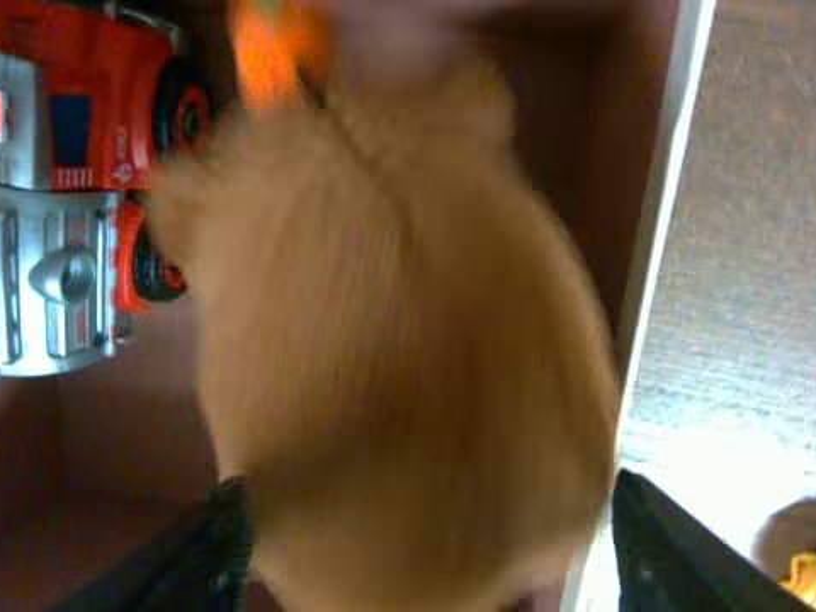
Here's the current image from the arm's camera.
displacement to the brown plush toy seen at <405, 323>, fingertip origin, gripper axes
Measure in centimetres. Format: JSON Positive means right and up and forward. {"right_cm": -0.2, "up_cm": 2.6, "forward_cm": 1.8}
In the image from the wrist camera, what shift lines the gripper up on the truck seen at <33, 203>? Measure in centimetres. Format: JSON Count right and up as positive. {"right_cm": -9.2, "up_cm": 3.9}
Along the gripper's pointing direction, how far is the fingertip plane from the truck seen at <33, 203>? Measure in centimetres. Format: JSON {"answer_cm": 5.6}
